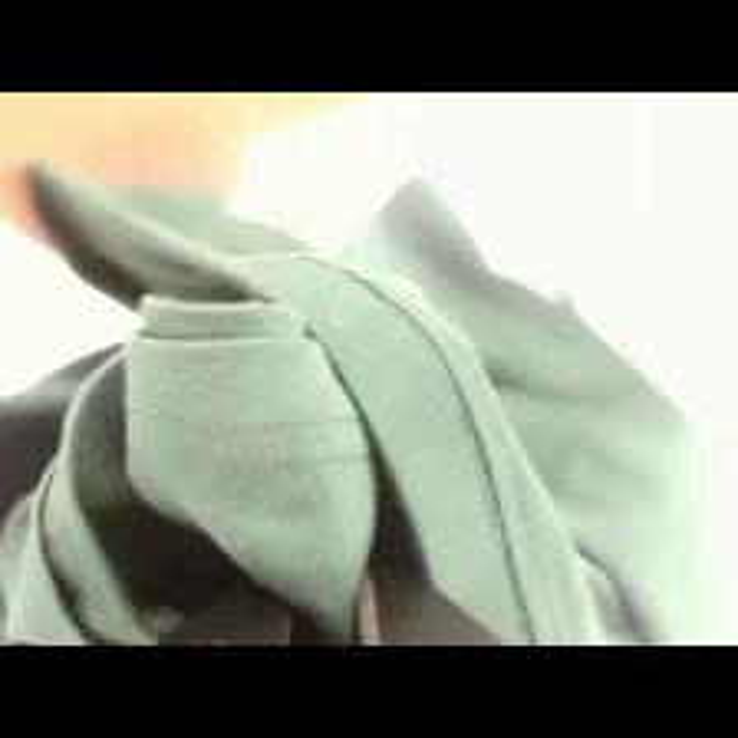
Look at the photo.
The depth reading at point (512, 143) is 15 in.
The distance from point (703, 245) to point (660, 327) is 2 in.
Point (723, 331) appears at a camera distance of 14 in.
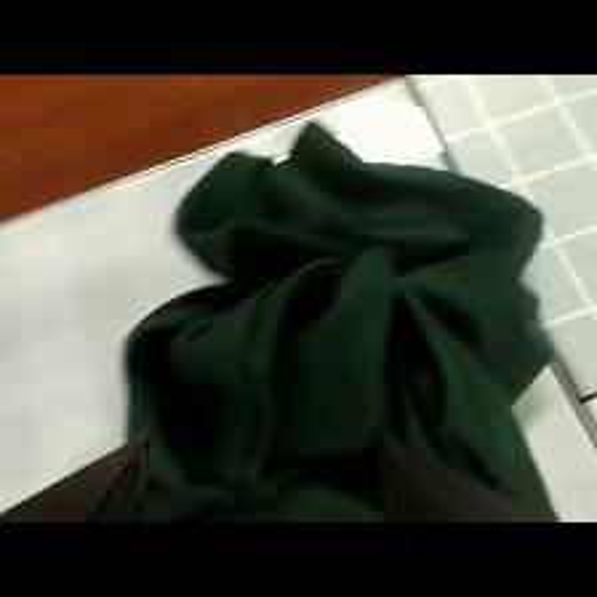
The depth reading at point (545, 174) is 16 in.
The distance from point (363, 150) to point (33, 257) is 10 in.
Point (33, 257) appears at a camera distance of 17 in.
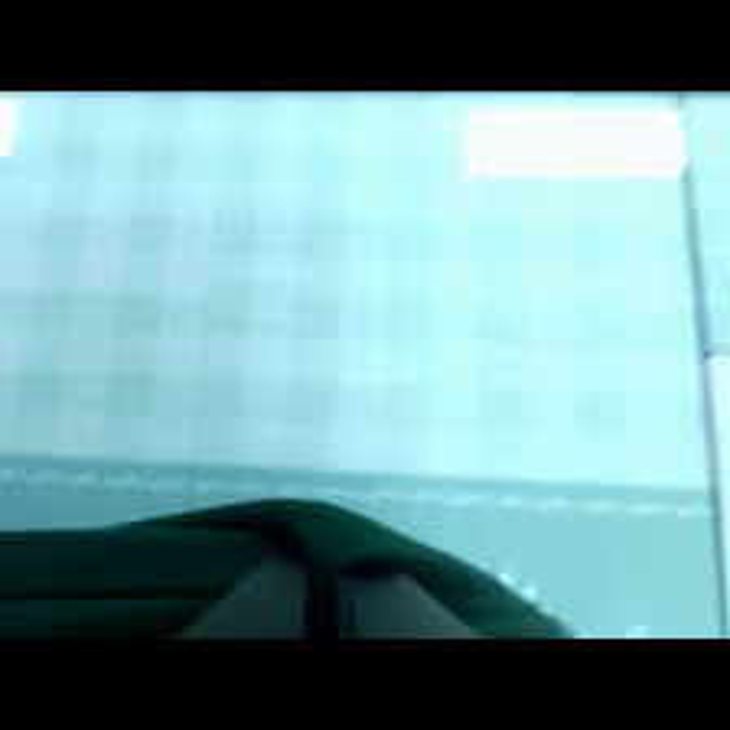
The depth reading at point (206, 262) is 27 in.
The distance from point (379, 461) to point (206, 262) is 10 in.
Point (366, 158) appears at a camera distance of 28 in.
